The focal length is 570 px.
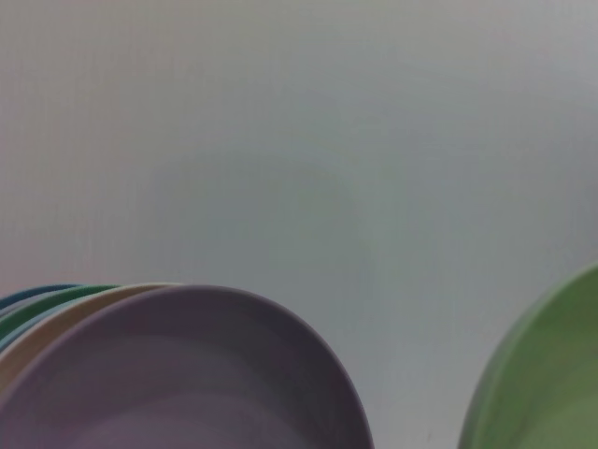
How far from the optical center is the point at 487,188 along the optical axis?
54.3cm

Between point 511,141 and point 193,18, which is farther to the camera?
point 511,141

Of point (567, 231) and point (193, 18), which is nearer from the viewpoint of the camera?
point (193, 18)

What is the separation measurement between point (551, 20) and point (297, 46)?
0.916 feet

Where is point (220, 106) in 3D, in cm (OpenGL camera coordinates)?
(-5.8, 9.7, -45.6)

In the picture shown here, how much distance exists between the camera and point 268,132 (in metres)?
0.471

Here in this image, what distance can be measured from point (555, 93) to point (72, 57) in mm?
451

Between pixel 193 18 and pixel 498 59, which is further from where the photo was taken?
pixel 498 59

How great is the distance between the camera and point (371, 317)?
496 millimetres

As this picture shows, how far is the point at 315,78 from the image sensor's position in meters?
0.487

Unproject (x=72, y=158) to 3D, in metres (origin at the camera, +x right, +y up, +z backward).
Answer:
(-0.160, 0.050, -0.416)

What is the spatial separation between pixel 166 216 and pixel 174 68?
11.5cm

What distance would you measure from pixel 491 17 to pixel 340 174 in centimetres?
22.3

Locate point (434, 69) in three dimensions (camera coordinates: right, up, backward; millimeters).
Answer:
(131, 145, -529)

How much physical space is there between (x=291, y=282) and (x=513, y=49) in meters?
0.319

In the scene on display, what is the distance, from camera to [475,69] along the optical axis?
0.544 meters

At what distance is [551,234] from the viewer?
1.845 feet

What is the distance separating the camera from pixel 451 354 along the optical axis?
0.517 meters

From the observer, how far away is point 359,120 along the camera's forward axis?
50.1 cm

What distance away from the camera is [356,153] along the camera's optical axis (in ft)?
1.637

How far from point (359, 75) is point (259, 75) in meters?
0.092
